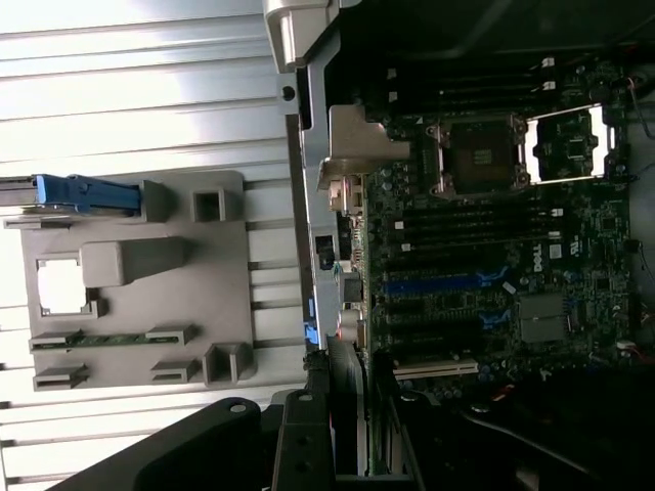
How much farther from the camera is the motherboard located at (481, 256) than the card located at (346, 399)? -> Just about 0.256 m.
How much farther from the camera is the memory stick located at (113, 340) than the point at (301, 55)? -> Just about 0.153 m.
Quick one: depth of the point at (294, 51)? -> About 0.229 m from the camera.
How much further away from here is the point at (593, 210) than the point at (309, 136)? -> The point at (593, 210) is farther by 0.142 m.
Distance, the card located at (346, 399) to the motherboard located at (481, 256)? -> Around 0.296 m.
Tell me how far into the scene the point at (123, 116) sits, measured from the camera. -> 0.391 m or so.
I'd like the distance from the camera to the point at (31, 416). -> That's 0.412 m.
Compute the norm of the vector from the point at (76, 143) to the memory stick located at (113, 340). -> Best guess: 0.196 m.
